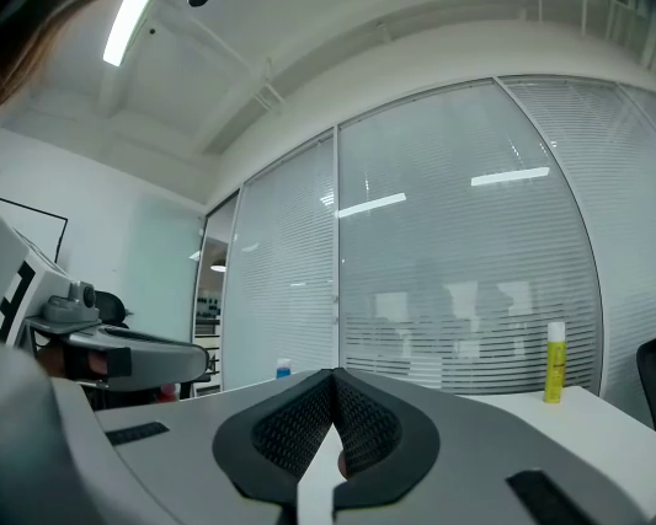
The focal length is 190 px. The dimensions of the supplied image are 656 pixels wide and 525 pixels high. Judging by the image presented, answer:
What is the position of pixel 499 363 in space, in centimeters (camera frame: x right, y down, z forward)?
(57.1, 33.1, 42.7)

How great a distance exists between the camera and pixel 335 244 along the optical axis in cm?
91.3

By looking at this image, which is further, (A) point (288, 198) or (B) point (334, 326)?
(A) point (288, 198)

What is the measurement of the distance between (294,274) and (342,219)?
39.8 cm

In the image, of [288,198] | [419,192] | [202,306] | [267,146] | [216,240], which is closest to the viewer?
[419,192]

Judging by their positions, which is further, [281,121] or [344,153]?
[281,121]

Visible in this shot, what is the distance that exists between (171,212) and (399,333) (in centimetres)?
256.1

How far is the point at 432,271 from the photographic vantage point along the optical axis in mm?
641

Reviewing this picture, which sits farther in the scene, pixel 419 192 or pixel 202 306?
pixel 202 306

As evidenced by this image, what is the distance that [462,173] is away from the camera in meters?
0.647

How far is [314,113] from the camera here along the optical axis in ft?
4.413

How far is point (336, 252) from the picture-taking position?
89.7cm

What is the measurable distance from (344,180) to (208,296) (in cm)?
206.6

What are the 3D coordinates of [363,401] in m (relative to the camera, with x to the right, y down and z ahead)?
(0.015, 0.062, 0.069)

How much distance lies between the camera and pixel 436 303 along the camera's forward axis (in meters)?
0.607

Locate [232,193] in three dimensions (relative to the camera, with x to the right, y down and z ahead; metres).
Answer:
(-0.992, -0.719, 1.786)

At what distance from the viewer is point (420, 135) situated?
0.796 m

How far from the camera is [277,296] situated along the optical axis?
1070 millimetres

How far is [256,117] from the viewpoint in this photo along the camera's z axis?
196.7 cm

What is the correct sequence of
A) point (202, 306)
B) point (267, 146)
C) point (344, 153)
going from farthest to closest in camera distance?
point (202, 306) → point (267, 146) → point (344, 153)

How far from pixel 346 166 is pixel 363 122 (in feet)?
1.200

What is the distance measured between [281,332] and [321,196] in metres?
0.813

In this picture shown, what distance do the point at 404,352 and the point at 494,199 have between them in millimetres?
694
